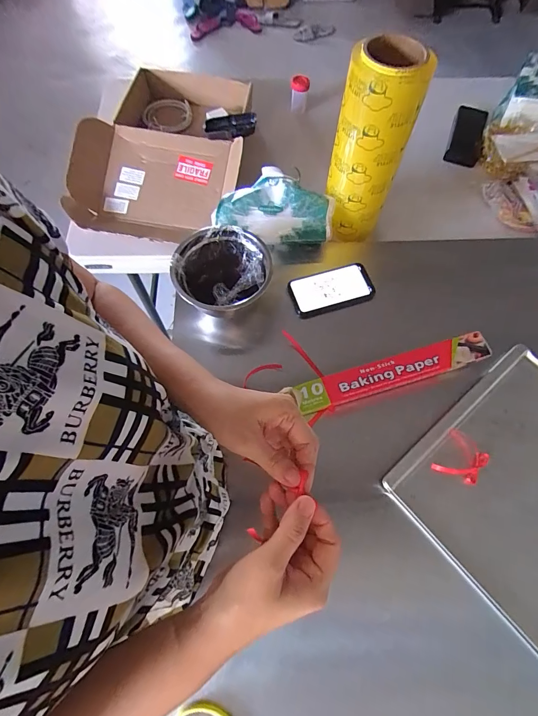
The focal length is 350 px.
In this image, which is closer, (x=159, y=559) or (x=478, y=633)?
(x=159, y=559)

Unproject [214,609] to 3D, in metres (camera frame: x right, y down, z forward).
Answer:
(-0.037, 0.173, 0.240)

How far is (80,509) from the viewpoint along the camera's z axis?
0.219m

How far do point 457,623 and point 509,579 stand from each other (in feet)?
0.314

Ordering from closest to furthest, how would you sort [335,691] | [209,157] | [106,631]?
1. [106,631]
2. [335,691]
3. [209,157]

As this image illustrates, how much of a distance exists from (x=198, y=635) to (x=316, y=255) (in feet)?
1.932

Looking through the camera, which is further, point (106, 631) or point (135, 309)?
point (135, 309)

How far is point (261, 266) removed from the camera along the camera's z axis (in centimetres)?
57.2

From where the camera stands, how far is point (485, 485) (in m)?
0.502

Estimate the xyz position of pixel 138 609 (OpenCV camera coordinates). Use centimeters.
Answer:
(-10.7, 20.7, 28.6)

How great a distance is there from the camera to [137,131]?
765 mm

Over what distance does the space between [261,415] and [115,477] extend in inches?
4.55

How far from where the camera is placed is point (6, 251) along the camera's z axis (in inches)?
7.91

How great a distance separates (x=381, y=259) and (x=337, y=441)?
14.42 inches

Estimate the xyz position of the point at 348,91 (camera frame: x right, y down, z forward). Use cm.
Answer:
(11.2, -37.7, 49.3)

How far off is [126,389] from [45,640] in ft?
0.460

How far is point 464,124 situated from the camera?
86.3cm

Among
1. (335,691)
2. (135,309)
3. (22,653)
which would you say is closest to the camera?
(22,653)

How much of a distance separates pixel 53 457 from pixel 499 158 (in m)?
0.989

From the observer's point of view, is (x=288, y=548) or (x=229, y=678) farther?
(x=229, y=678)

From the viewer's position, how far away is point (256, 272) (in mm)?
560

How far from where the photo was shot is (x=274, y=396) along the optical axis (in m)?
0.291

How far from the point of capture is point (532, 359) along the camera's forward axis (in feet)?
1.842
